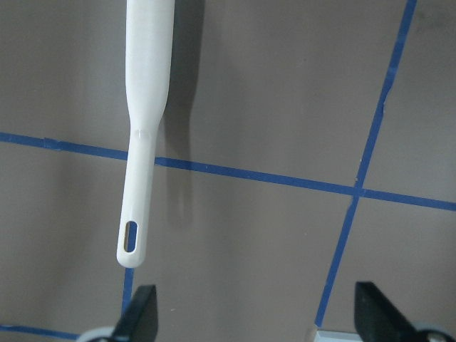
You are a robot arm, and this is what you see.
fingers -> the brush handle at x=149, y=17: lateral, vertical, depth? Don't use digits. Seventy-eight millimetres left, one hundred seventy-two millimetres up and one hundred twenty-seven millimetres forward
